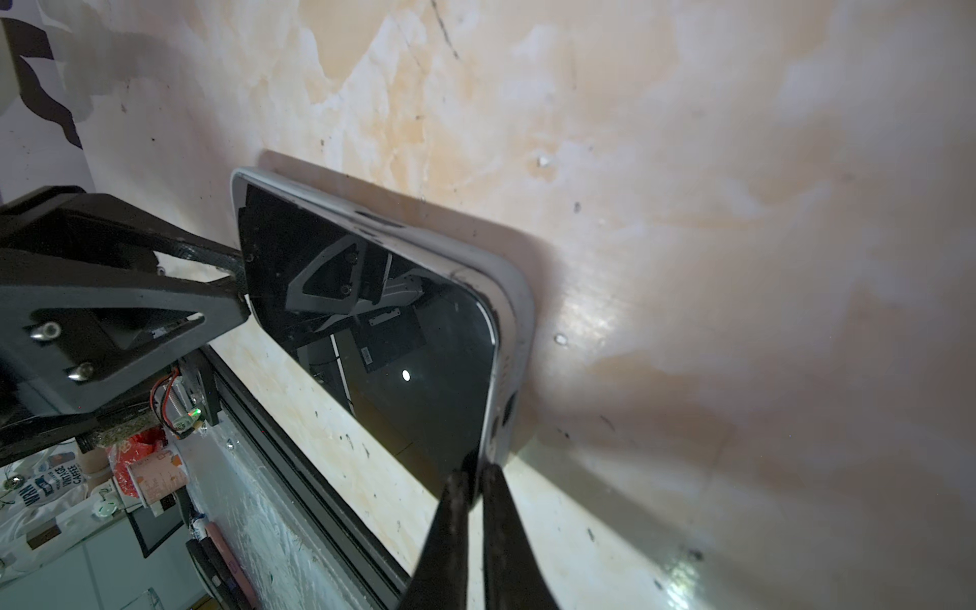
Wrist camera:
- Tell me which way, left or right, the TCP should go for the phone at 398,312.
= left
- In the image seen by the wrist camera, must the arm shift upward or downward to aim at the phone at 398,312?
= up
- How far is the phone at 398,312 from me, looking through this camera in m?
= 0.10
